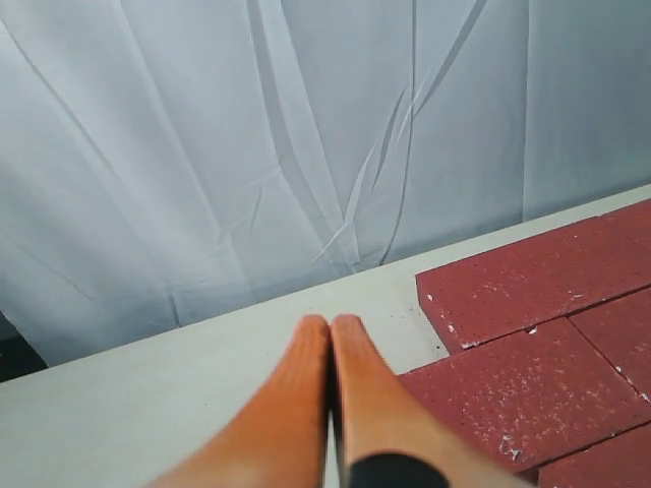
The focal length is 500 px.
What's the distance to pixel (408, 86) from the camera position?
a: 59 cm b: 92 cm
a

What's the distance to pixel (261, 420) from the camera position?
a: 14 cm b: 7 cm c: 26 cm d: 49 cm
b

What's the distance to the bricks seen at (530, 279) from the camera position?
a: 57 cm b: 37 cm c: 88 cm
a

